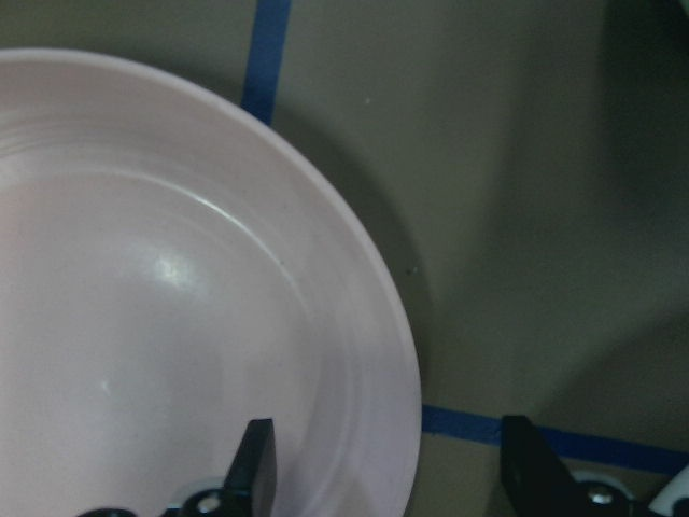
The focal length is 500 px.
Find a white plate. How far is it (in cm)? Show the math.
Location: (195, 290)
Opposite edges: (209, 93), (209, 475)
Apparent size = 475 - 93 = 382 px
Actual size: about 12.6 cm
Depth = focal length * actual size / apparent size = 500 * 12.6 / 382 = 16.5 cm
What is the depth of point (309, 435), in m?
0.168
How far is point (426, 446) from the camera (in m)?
0.172
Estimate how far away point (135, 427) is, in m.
0.170
